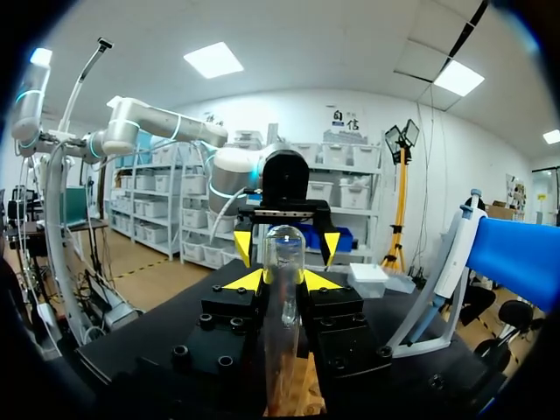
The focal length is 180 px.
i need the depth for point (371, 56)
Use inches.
53.5 in
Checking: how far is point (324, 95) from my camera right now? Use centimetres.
223.9 cm
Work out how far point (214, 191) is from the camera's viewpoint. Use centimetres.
41.4 cm
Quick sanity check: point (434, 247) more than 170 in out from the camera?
No
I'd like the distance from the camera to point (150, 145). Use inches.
108.5 in
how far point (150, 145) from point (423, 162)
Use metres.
4.576 m
